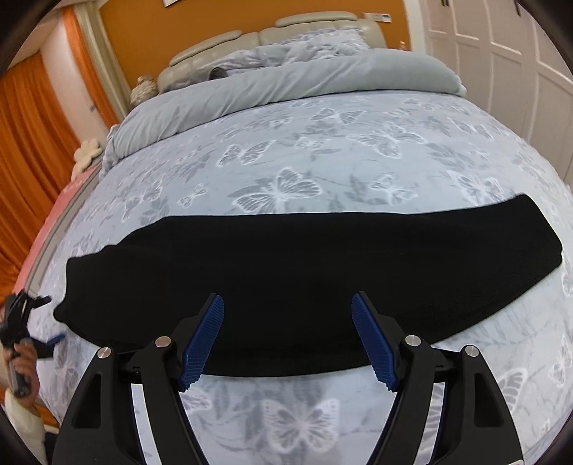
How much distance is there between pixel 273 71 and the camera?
2.206ft

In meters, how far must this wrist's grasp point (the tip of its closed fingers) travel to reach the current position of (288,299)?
0.09

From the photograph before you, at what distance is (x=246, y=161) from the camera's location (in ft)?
1.44

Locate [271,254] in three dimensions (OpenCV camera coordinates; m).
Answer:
(-0.019, 0.017, 0.258)

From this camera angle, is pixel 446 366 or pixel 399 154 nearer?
pixel 446 366

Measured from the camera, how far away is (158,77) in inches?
55.36

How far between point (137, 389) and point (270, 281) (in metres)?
0.23

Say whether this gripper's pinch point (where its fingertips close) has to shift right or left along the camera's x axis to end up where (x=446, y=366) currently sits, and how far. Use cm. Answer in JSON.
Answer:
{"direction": "right", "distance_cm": 6.1}

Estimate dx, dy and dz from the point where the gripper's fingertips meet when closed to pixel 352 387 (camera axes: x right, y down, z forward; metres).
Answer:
(0.055, 0.091, 0.026)

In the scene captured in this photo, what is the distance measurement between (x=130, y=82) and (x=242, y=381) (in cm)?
263.9

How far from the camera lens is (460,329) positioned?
15.4 cm

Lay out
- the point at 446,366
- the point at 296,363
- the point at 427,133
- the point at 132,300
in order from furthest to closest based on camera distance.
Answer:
1. the point at 427,133
2. the point at 132,300
3. the point at 296,363
4. the point at 446,366

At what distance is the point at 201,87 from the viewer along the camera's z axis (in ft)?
2.56

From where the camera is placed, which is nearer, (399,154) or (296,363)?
(296,363)

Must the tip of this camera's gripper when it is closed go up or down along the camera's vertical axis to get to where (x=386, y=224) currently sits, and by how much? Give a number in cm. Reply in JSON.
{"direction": "up", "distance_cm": 5.5}

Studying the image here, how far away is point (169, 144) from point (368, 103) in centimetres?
74.6

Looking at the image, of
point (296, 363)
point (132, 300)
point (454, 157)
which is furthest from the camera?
point (454, 157)

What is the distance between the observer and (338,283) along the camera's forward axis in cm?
21.6

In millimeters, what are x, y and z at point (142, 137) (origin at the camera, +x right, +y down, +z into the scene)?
(-700, -495, 814)

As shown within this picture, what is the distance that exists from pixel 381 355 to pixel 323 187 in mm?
282

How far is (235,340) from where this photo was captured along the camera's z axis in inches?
7.81

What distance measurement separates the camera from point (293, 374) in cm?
17.6

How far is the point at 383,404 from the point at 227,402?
0.472 feet

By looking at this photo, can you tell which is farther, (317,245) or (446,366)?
(317,245)

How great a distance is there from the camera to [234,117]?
701 millimetres

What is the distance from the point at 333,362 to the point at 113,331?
0.30 m

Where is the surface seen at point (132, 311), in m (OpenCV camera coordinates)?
(-0.215, 0.099, 0.242)
